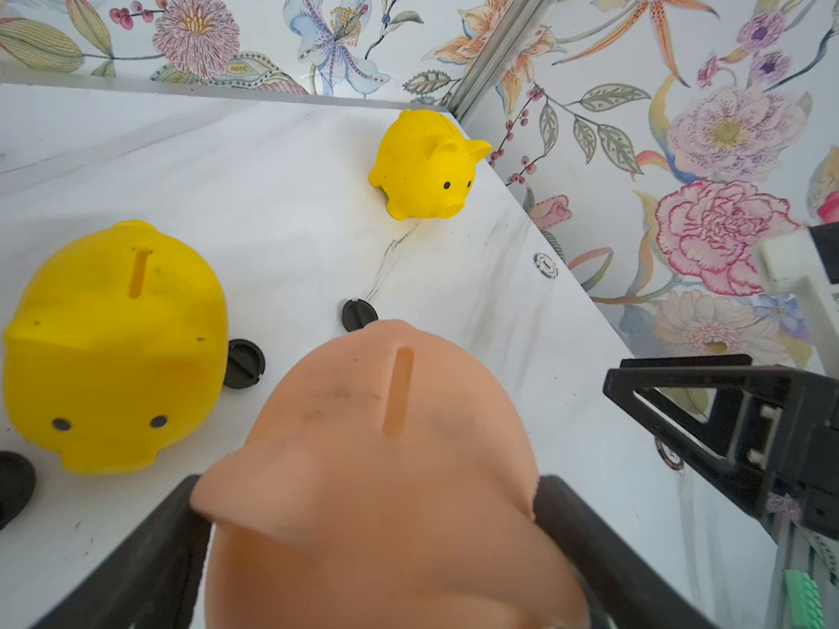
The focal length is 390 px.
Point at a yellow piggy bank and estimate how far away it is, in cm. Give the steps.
Location: (424, 172)
Edge pixels: (380, 147), (469, 191)
Size in pixels = √((469 − 380)² + (191 − 147)²) = 99 px
Real size ≈ 10.6 cm
Distance from the camera = focal length × real size ÷ size in pixels = 390 × 10.6 ÷ 99 = 41.8 cm
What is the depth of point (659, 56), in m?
0.511
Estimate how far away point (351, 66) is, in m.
0.558
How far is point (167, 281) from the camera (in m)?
0.191
